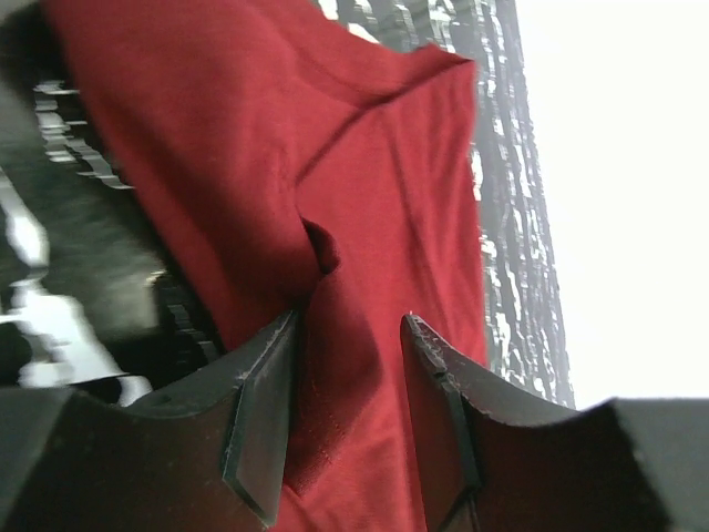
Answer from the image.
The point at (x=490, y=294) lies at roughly 37 centimeters from the camera.
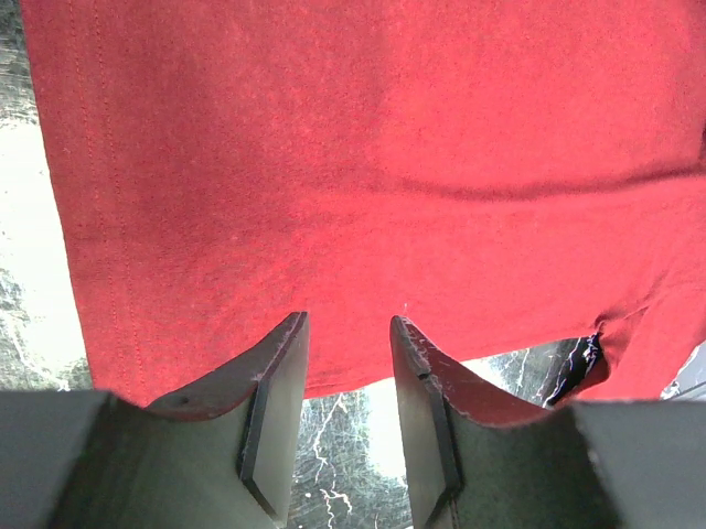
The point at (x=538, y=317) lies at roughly 32 centimeters from the camera.
